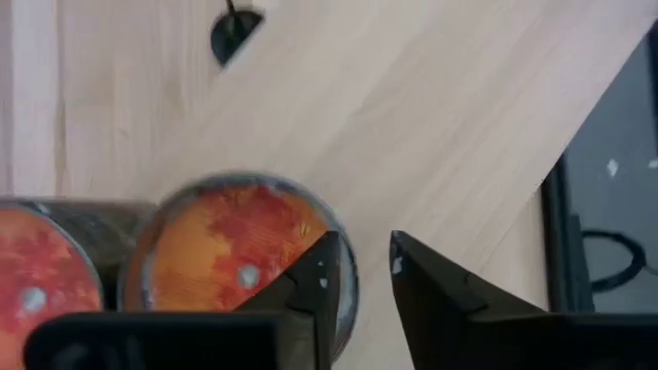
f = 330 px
> What's the camera depth reading for pixel (374, 119) (m)? Roughly is fine. Digits only.
0.20
> How much distance separates the camera from pixel (569, 295) (m)? Roughly is fine. Digits only.
0.34
> Need depth of pixel (632, 249) from the camera. (Unit: m) Roughly is fine. Digits only.
1.05
> checking depth order, pixel (606, 162) or pixel (510, 177) nearer the camera?
pixel (510, 177)
> Pixel (135, 50) closer than pixel (511, 15)? Reply YES or NO.
NO
